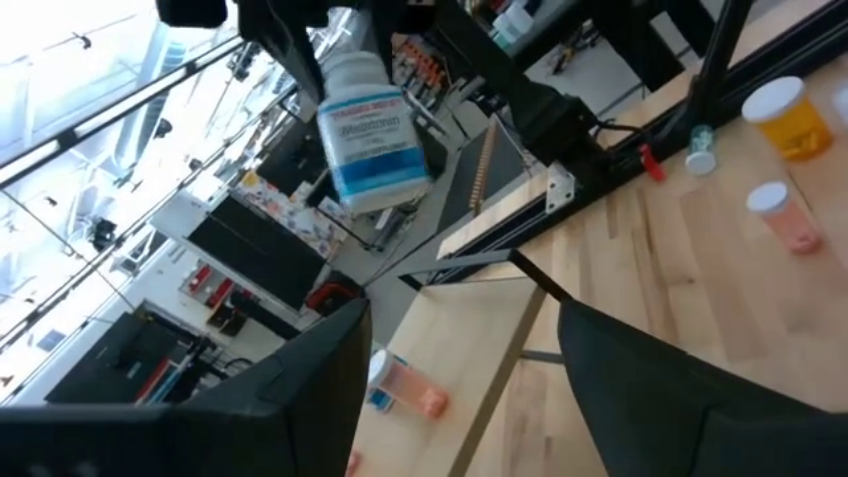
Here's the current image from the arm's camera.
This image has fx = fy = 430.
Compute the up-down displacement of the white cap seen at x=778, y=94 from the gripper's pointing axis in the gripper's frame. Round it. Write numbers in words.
Five centimetres up
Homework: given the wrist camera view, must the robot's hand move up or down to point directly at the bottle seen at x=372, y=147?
Up
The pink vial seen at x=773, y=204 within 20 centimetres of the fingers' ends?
No
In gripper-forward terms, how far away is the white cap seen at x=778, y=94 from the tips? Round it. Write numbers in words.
Twenty-nine centimetres
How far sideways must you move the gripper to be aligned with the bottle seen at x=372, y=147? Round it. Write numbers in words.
Four centimetres left
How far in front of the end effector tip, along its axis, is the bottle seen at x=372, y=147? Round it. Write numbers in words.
Sixteen centimetres
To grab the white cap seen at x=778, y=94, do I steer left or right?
Right
